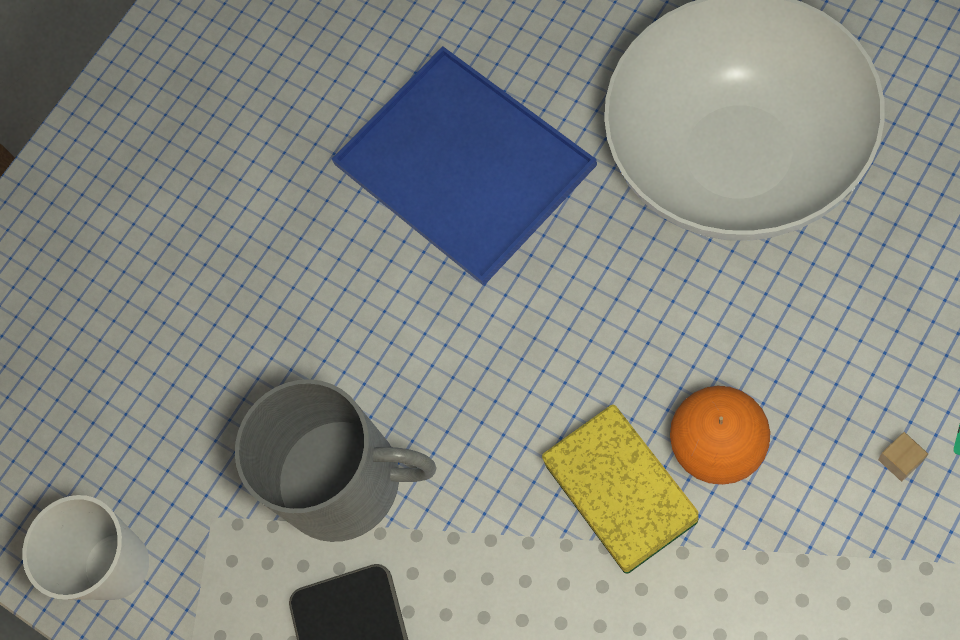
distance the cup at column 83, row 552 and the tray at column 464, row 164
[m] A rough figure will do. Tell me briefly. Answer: Best guess: 0.41 meters.
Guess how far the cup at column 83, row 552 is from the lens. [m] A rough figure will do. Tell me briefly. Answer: Roughly 0.95 meters from the viewpoint.
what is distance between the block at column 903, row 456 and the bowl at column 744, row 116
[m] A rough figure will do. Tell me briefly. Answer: About 0.29 meters apart.
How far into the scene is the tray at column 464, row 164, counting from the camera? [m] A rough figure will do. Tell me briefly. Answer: It's about 1.02 meters away.
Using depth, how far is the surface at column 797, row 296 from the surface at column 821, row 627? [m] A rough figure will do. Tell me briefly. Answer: The distance is about 0.24 meters.
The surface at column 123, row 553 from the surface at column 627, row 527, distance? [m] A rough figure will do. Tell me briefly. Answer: It's about 0.34 meters.
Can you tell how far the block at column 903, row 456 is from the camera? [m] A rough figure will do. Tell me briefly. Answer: 0.88 meters.
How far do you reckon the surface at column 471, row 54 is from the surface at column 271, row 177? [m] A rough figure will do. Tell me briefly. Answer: About 0.19 meters apart.
